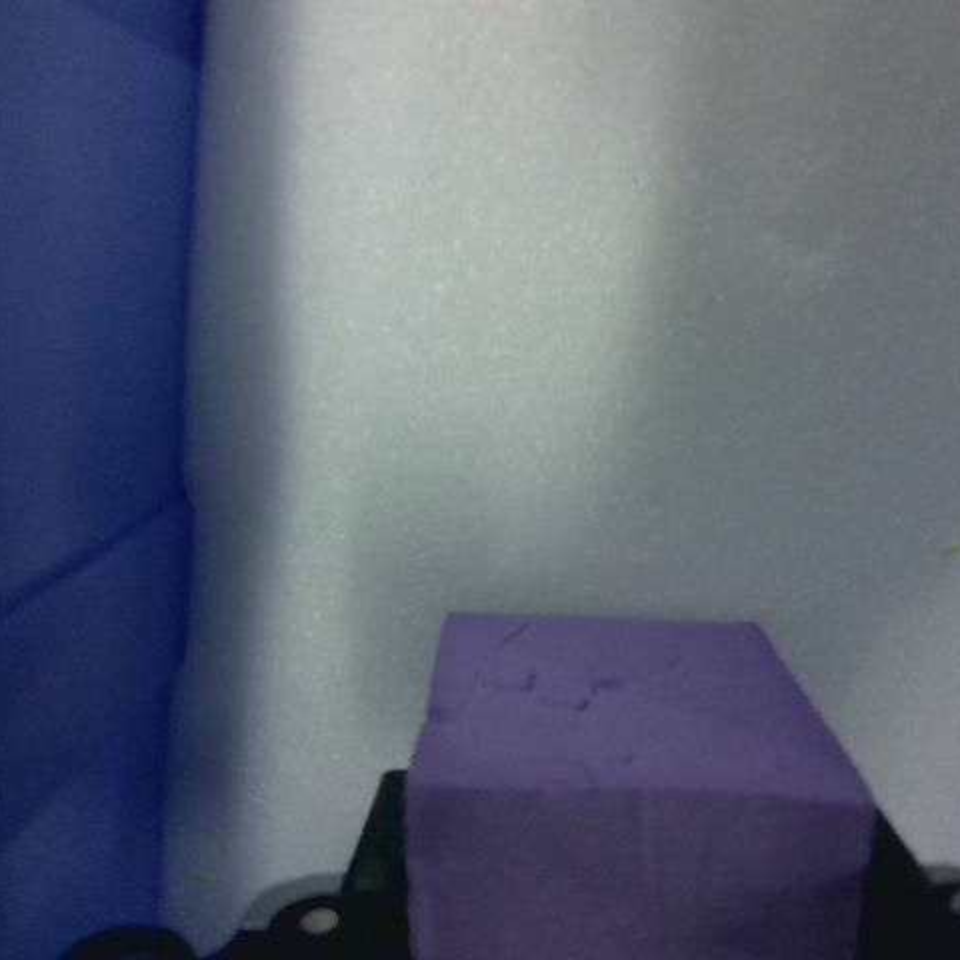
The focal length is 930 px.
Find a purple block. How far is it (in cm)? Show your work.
Location: (631, 791)
Edge pixels: (407, 788), (865, 788)
Size in pixels = 865 - 407 = 458 px
True size ≈ 5.8 cm
Depth = focal length × true size / size in pixels = 930 × 5.8 / 458 = 11.8 cm
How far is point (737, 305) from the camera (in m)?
0.164
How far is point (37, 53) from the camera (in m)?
0.109
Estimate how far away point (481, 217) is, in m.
0.159
